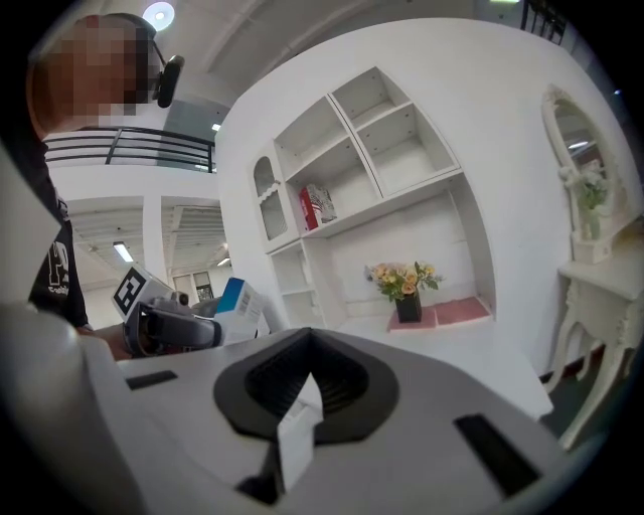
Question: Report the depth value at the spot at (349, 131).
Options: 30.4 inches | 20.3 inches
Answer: 20.3 inches

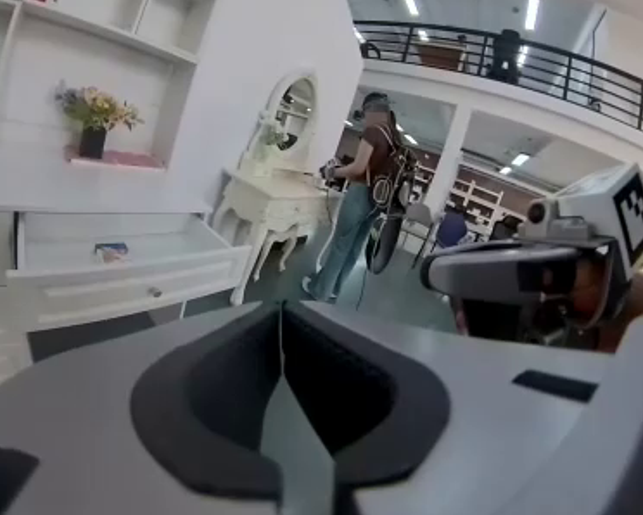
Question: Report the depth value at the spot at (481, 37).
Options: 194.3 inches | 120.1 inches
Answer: 120.1 inches

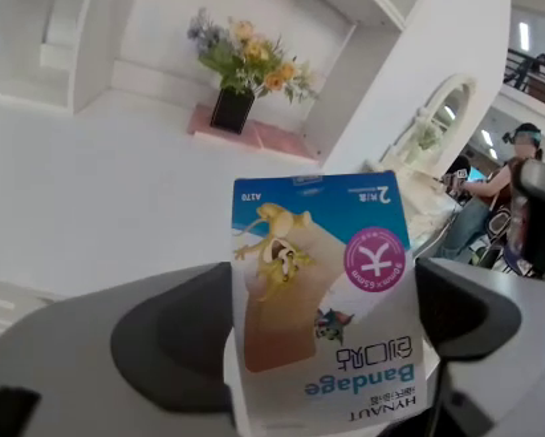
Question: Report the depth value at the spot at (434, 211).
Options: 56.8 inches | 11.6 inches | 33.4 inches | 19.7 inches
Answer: 33.4 inches

